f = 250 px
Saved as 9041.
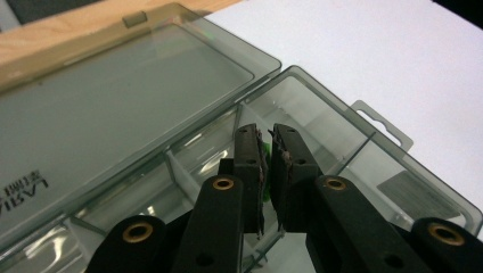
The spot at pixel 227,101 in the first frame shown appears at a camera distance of fourteen centimetres.
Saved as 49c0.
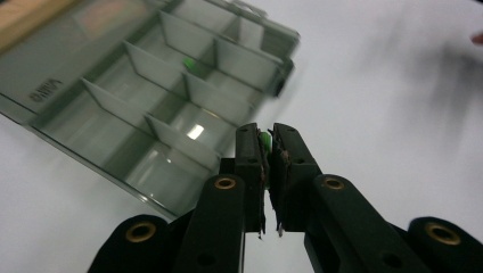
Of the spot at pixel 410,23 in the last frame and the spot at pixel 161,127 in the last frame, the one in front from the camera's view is the spot at pixel 161,127 in the last frame.
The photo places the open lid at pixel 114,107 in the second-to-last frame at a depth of seventeen centimetres.
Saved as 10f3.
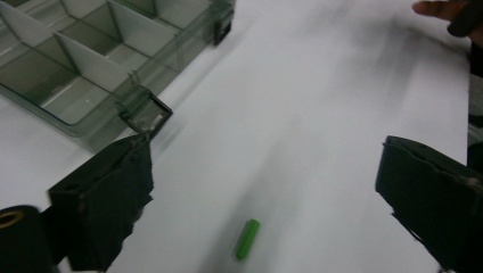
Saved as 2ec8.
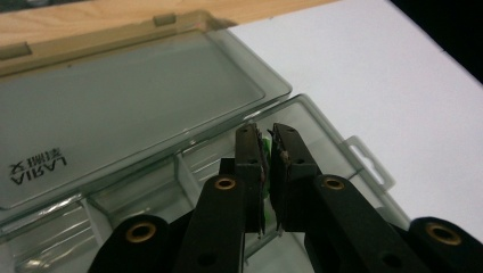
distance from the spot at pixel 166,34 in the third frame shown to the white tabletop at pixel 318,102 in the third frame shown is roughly fourteen centimetres
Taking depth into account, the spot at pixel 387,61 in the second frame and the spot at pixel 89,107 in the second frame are thirty-two centimetres apart.
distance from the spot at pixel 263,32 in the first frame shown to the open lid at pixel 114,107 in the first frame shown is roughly fifteen centimetres
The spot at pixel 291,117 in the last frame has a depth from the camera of eighteen centimetres.
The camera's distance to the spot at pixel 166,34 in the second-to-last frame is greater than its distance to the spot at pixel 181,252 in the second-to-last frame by three centimetres.
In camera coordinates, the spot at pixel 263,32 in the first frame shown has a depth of twenty-three centimetres.
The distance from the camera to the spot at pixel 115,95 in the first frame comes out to seventeen centimetres.
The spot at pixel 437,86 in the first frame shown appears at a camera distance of twenty-three centimetres.
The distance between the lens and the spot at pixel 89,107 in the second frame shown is twenty-two centimetres.
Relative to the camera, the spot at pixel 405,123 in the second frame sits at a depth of twenty-five centimetres.
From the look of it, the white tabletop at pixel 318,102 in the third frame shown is twenty-three centimetres from the camera.
